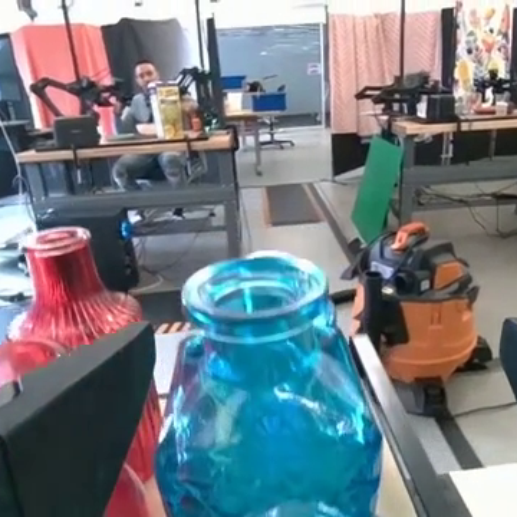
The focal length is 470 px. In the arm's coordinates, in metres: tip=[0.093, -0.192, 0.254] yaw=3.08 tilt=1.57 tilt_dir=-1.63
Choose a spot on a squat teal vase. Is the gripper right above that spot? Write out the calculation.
Squat teal vase: at (269, 451)
Going straight down, the gripper lands at: (339, 463)
Error right in the picture ≈ -0.018 m
Error up in the picture ≈ 0.000 m
Picture right, in the arm's axes = (cos(yaw), sin(yaw)) = (cos(3.08), sin(3.08)) = (-0.998, 0.062)
Picture up, in the arm's axes = (-sin(yaw), cos(yaw)) = (-0.062, -0.998)
Move = error right × picture right + error up × picture up = -0.018 × (-0.998, 0.062) + 0.000 × (-0.062, -0.998) = (0.018, -0.001) m
New position = tip + move = (0.093, -0.192) + (0.018, -0.001) = (0.111, -0.193) m
Distance to move = √(0.018² + (-0.001)²) = 0.018 m
Lined up (within 0.02 m)? 0.018 < 0.02, so yes
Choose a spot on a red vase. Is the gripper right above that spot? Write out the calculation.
Red vase: at (78, 310)
Going straight down, the gripper lands at: (339, 463)
Error right in the picture ≈ -0.104 m
Error up in the picture ≈ 0.086 m
Picture right, in the arm's axes = (cos(yaw), sin(yaw)) = (cos(3.08), sin(3.08)) = (-0.998, 0.062)
Picture up, in the arm's axes = (-sin(yaw), cos(yaw)) = (-0.062, -0.998)
Move = error right × picture right + error up × picture up = -0.104 × (-0.998, 0.062) + 0.086 × (-0.062, -0.998) = (0.098, -0.092) m
New position = tip + move = (0.093, -0.192) + (0.098, -0.092) = (0.191, -0.284) m
Distance to move = √(0.098² + (-0.092)²) = 0.134 m
Lined up (within 0.02 m)? 0.134 ≥ 0.02, so no
